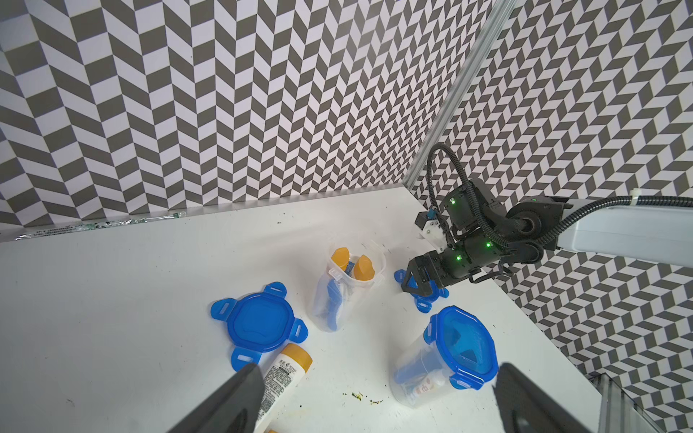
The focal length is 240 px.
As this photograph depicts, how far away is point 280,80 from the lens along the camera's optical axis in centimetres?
40.4

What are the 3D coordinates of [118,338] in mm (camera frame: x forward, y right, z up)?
(279, -288, -114)

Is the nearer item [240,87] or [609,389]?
[240,87]

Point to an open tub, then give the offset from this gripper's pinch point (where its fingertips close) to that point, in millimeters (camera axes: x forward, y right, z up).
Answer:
(338, 296), offset (223, -39, -29)

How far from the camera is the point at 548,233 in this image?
301 mm

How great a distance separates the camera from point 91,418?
0.763 ft

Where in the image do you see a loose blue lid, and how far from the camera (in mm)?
[258, 324], 341 mm

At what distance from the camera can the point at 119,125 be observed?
31.9cm

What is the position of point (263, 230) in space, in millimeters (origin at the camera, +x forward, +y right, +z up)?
(462, -199, 2)

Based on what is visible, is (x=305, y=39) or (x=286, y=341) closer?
(x=286, y=341)

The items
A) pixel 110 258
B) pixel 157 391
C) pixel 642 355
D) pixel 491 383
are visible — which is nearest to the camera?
pixel 157 391

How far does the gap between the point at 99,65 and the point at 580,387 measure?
94.2 centimetres

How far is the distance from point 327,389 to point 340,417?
0.112 ft

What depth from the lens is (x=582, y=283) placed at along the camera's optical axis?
22.86 inches

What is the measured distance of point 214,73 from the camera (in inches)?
13.54

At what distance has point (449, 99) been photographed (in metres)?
0.705

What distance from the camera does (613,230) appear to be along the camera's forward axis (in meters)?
0.270

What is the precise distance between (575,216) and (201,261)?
0.514m

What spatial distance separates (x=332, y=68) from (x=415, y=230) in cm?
41.3
